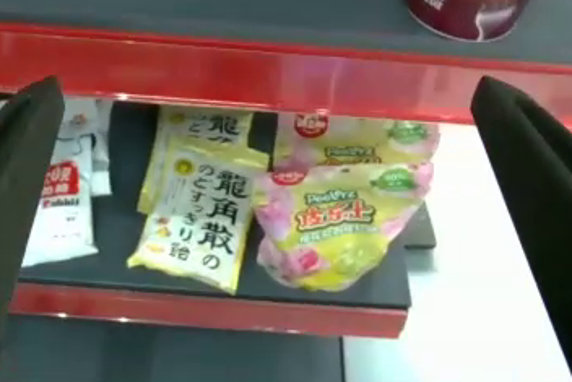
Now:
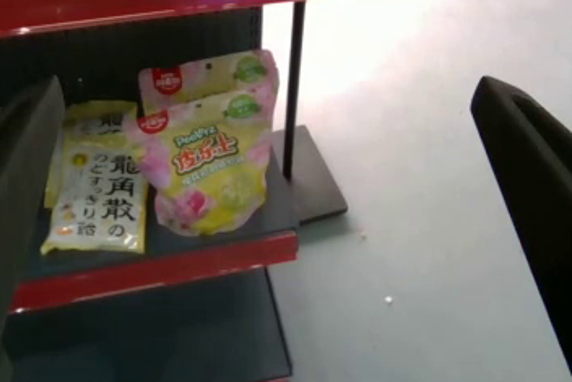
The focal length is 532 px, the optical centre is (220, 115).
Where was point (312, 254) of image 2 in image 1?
hidden
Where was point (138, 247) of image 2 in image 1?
[231, 286]
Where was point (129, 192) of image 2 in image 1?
[231, 219]
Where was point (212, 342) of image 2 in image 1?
[267, 360]
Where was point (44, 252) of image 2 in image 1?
[130, 266]
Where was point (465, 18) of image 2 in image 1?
out of view
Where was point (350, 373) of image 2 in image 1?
out of view
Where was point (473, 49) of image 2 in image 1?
out of view
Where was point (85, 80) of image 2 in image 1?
hidden
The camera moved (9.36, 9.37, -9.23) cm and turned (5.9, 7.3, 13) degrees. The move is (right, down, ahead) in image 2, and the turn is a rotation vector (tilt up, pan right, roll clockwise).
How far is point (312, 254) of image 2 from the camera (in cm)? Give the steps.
Match in image 1: hidden, so can't triangulate
Depth by eye: about 141.7 cm
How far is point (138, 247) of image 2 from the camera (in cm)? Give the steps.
Match in image 1: (231, 286)
Lens distortion: small
Without the rotation = (231, 286) rotated by (-5.9, -7.3, -13) degrees = (209, 349)
Shift in y = 349 - 247 = 102 px
Pixels from centre = 349 - 115 = 234 px
Depth = (focal length * move down - pixels from centre * move ahead) / shift = (532 * 9.37 - 234 * (-9.23)) / 102 = (4984.84 - (-2159.82)) / 102 = 7144.66 / 102 = 70.0 cm
